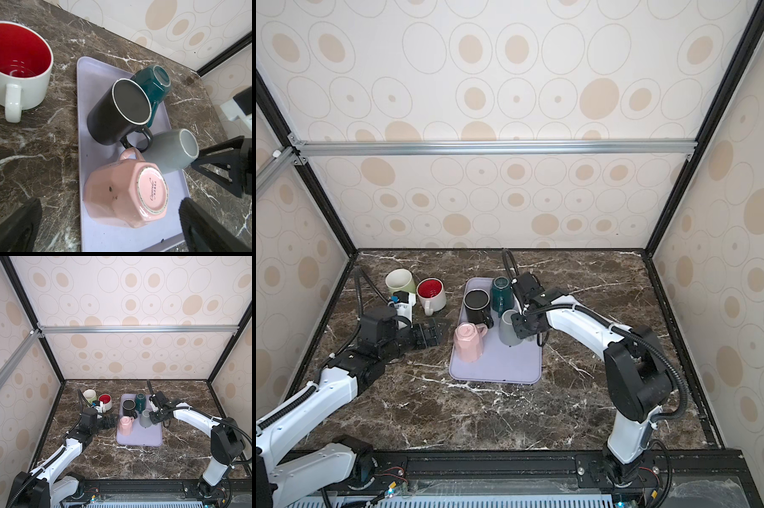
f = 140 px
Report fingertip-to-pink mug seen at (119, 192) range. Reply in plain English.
Distance from the fingertips to the pink mug seen at (119, 192): 66 mm.

